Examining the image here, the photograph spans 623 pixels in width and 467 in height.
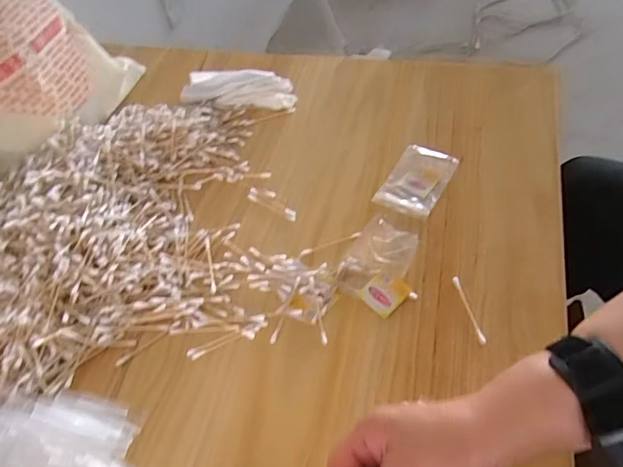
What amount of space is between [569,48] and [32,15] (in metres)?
1.469

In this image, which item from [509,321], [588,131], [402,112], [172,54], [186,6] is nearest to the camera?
[509,321]

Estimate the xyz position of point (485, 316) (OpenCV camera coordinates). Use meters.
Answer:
(0.171, 0.081, 0.454)

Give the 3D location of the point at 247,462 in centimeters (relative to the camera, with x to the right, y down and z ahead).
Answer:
(-5.5, 19.8, 40.1)

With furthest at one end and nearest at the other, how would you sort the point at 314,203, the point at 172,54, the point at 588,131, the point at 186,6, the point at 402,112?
the point at 186,6 → the point at 588,131 → the point at 172,54 → the point at 402,112 → the point at 314,203

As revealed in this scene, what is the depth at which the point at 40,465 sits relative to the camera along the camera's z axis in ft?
1.279

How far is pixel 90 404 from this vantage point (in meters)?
0.426

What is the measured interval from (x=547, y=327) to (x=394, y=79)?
396mm

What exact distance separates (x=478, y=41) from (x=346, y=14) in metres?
0.461

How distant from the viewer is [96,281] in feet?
1.627

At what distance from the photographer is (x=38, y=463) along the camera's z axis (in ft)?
1.281

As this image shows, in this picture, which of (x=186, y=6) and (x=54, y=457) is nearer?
(x=54, y=457)

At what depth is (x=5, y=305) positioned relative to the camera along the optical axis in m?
0.475

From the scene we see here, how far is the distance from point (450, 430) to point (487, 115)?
44.6cm

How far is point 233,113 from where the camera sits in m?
0.670

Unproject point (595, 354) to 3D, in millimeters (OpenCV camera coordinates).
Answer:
(185, 79, 301)

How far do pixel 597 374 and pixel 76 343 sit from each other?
45.8 cm

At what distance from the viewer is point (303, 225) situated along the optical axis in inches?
21.73

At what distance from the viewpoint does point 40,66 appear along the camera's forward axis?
0.586 m

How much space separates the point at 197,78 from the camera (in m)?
0.700

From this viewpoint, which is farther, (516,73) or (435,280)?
(516,73)

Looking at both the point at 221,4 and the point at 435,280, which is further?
the point at 221,4

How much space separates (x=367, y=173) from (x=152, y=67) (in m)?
0.431
